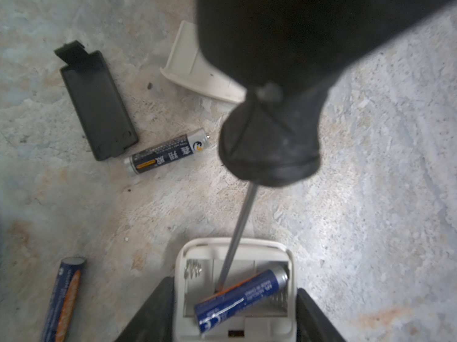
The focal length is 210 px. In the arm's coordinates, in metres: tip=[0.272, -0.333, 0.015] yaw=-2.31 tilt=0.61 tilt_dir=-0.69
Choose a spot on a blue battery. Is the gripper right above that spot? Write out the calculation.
Blue battery: at (231, 300)
Going straight down, the gripper lands at: (226, 289)
Gap right in the picture ≈ 0.002 m
Gap up in the picture ≈ 0.001 m
Picture right, in the arm's axes = (cos(yaw), sin(yaw)) = (cos(-2.31), sin(-2.31)) = (-0.674, -0.739)
Picture up, in the arm's axes = (-sin(yaw), cos(yaw)) = (0.739, -0.674)
Move = gap right × picture right + gap up × picture up = 0.002 × (-0.674, -0.739) + 0.001 × (0.739, -0.674) = (-0.001, -0.002) m
New position = tip + move = (0.272, -0.333) + (-0.001, -0.002) = (0.271, -0.335) m
Length of the move = √((-0.001)² + (-0.002)²) = 0.002 m
Lined up (within 0.02 m)? 0.002 < 0.02, so yes
